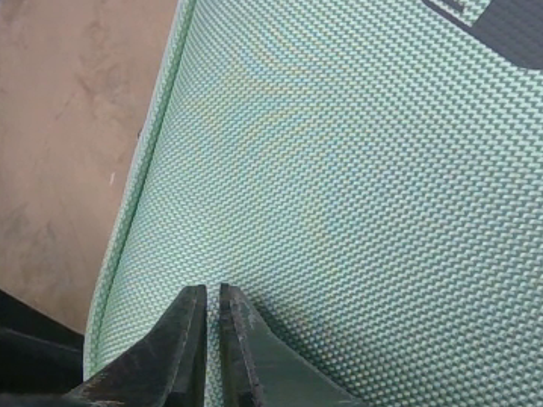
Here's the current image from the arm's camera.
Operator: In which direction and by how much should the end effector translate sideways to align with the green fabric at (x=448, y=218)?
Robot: Probably 0.046 m right.
